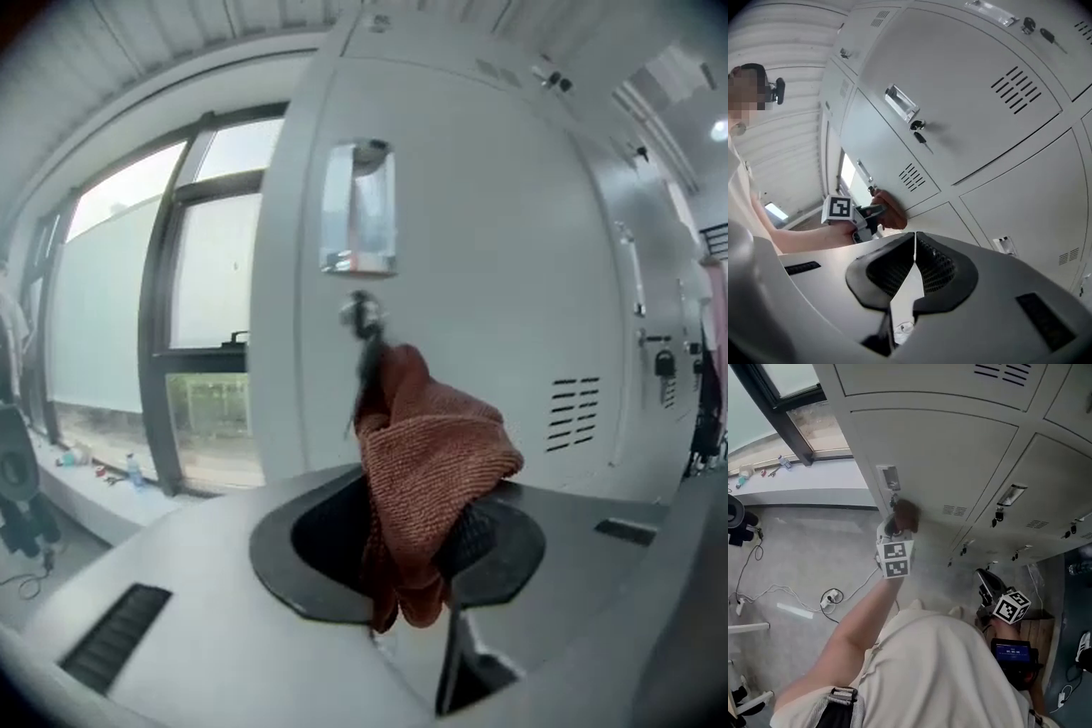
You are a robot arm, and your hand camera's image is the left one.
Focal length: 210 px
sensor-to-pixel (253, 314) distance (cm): 11.4
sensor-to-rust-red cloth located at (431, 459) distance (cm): 7.1
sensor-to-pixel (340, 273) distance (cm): 11.3
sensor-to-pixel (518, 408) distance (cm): 12.0
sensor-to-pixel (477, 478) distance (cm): 6.1
